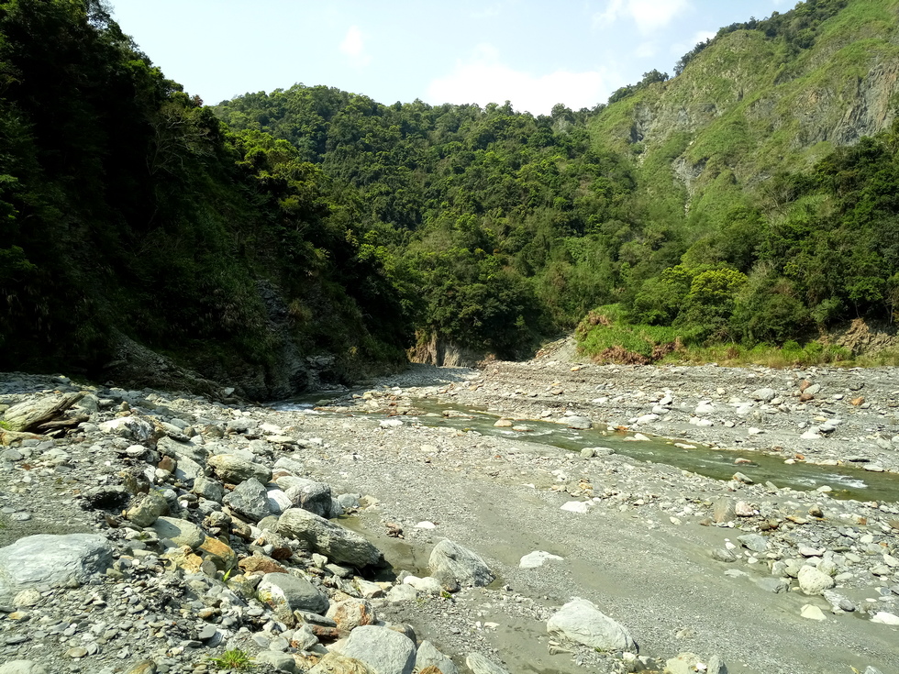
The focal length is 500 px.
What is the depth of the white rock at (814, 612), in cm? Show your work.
Opposite edges: (800, 612), (826, 617)
True span ≈ 34.7 cm
Apparent span = √((826 - 800)² + (617 - 612)²) = 26 px
Depth = focal length · true span / apparent span = 500 · 34.7 / 26 = 667.3 cm
